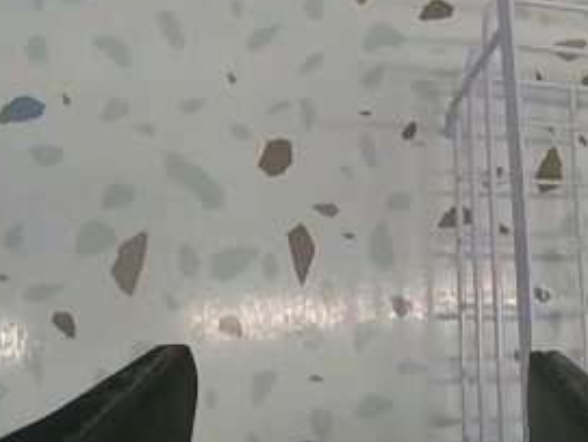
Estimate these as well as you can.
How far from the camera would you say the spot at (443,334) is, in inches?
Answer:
15.5
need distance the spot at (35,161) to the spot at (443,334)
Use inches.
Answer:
7.7
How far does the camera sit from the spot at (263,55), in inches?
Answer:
15.9
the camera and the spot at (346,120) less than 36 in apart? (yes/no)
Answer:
Yes
